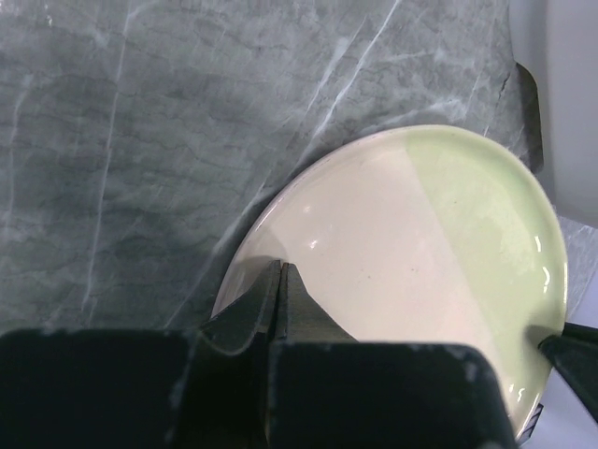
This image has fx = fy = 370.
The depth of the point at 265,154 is 14.6 centimeters.
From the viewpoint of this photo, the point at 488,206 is 19.5 centimeters away.
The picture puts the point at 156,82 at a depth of 11.4 centimeters.
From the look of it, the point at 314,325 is 8.4 centimeters from the camera.
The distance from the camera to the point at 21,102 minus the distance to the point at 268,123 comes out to -4.8 centimeters.
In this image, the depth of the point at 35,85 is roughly 9.6 centimeters.
